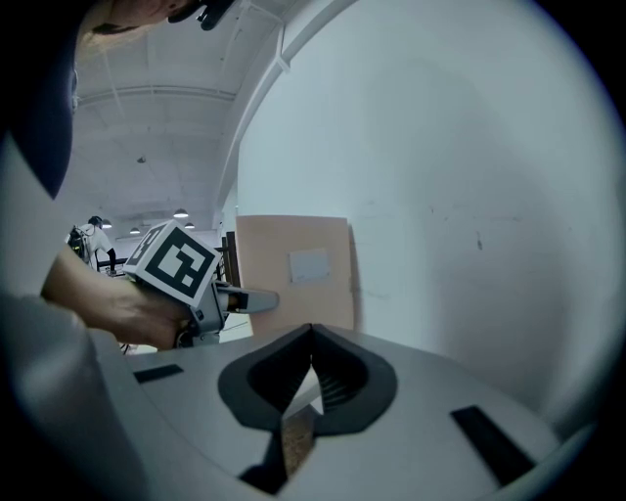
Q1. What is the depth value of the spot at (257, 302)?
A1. About 184 millimetres

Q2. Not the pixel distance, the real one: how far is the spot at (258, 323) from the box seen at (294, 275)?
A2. About 100 millimetres

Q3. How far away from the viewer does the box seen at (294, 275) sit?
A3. About 251 millimetres

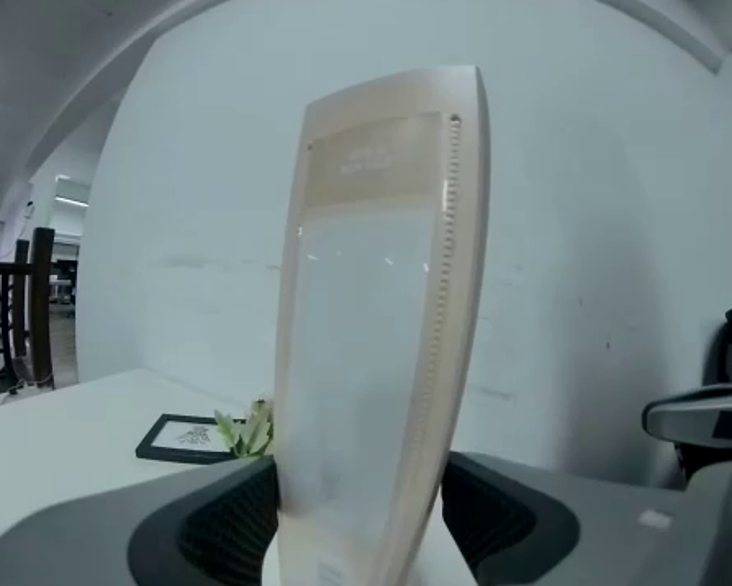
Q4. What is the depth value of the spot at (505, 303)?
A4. About 363 millimetres

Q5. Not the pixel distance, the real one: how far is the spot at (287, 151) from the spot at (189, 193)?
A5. About 268 millimetres

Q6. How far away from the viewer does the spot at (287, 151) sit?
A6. About 459 millimetres

